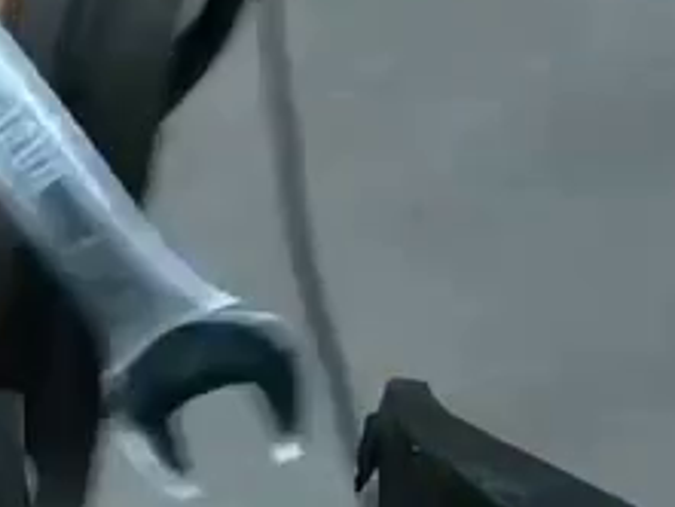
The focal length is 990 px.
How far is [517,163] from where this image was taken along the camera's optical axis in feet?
2.23

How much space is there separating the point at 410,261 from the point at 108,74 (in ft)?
1.85

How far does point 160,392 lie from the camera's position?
0.12 meters

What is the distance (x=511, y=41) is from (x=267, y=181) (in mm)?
177

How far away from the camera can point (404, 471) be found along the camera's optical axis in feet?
0.32

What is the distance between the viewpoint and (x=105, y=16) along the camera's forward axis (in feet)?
0.38

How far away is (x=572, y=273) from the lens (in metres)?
0.69

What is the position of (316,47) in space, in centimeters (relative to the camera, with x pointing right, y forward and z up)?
(-1.7, 64.5, 13.1)

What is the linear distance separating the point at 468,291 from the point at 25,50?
58.9 cm

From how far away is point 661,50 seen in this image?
0.69 m

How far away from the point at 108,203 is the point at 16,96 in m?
0.02

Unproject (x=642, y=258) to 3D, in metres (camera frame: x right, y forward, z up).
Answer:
(0.192, 0.703, -0.003)

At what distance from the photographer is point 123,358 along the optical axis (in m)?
0.11

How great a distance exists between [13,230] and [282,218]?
21.81 inches

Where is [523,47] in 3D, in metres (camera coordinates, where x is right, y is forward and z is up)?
(0.112, 0.668, 0.131)

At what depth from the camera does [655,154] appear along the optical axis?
69.5 cm

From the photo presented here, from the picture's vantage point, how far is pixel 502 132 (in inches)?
26.52
